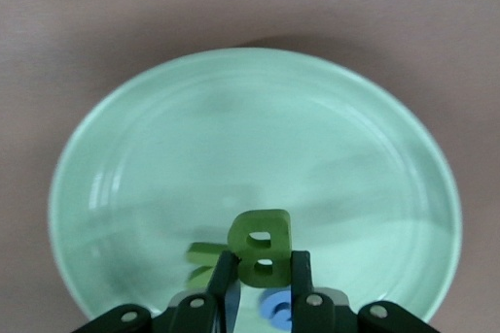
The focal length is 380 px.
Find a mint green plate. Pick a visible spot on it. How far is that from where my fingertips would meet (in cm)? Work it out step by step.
Where the fingertips would meet: pixel (264, 271), depth ≈ 16.4 cm
Mint green plate: pixel (214, 135), depth ≈ 18.8 cm
Forward = object depth - fingertip depth = 18.8 - 16.4 = 2.4 cm
Right of the fingertips ≈ -2.6 cm
Down from the fingertips ≈ -5.9 cm
Distance = sqrt(forward^2 + right^2 + down^2) = sqrt(2.4^2 + (-2.6)^2 + (-5.9)^2) = 6.9 cm
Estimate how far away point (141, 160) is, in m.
0.192
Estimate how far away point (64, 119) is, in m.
0.188
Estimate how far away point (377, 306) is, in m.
0.109
